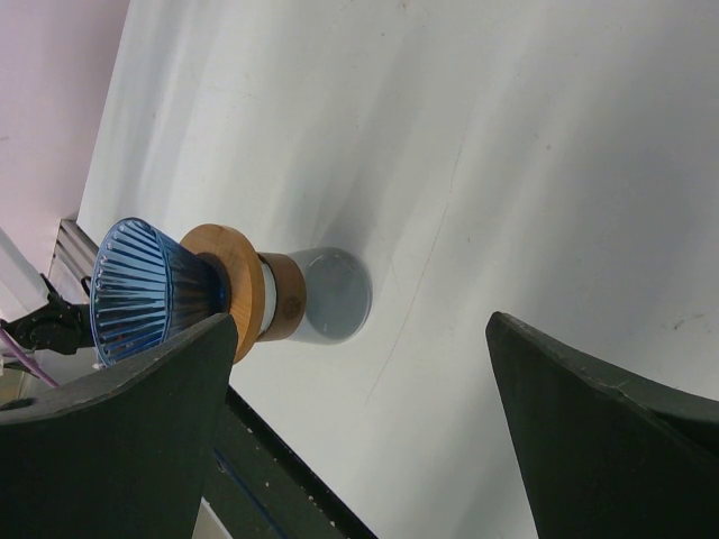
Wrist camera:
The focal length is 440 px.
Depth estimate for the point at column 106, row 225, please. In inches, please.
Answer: 28.0 inches.
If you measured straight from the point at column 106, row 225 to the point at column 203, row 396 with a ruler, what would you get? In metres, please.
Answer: 0.710 metres.
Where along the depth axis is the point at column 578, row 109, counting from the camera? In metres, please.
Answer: 0.296 metres.
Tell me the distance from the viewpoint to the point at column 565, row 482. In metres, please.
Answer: 0.093 metres.
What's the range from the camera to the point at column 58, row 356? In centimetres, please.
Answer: 80.2 centimetres.
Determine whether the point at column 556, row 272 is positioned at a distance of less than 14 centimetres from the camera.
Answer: No.
